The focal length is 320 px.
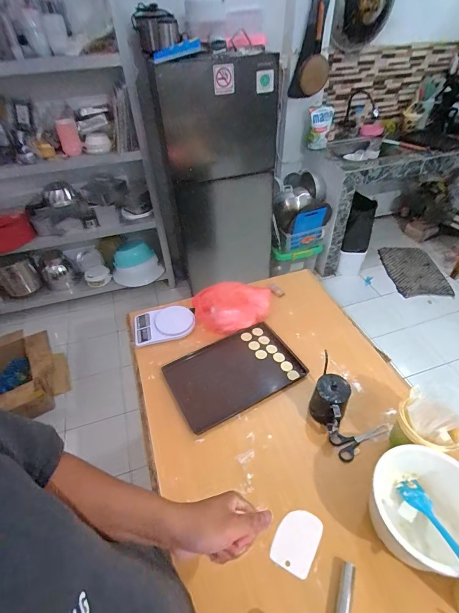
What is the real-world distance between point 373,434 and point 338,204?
175.6cm

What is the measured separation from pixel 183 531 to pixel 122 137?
80.12 inches

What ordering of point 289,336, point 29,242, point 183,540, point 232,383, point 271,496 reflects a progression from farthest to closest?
point 29,242, point 289,336, point 232,383, point 271,496, point 183,540

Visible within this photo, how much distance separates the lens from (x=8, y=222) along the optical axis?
1916 mm

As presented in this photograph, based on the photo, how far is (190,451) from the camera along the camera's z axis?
0.79 metres

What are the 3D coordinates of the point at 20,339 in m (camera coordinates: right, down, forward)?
(-1.145, 0.182, 1.755)

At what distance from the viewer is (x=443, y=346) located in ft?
6.36

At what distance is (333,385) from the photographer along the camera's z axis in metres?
0.78

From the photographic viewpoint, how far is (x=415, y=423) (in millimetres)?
710

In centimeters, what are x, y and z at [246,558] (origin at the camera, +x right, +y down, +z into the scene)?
(3.3, 50.3, 64.0)

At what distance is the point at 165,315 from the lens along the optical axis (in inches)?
42.67

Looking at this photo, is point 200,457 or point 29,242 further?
point 29,242

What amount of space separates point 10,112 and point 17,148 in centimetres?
16.3

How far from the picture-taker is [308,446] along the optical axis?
2.624 ft

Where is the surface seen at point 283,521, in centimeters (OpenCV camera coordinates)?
(11.5, 45.6, 68.0)

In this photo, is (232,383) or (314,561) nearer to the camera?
(314,561)

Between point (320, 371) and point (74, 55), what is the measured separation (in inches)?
77.33

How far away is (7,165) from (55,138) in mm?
300

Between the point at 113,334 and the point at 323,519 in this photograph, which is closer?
the point at 323,519

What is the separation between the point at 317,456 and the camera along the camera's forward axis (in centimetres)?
78.2

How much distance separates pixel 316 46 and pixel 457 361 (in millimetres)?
2297

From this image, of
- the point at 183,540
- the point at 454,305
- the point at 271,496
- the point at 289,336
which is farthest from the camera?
the point at 454,305

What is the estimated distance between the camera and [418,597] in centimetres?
58.9
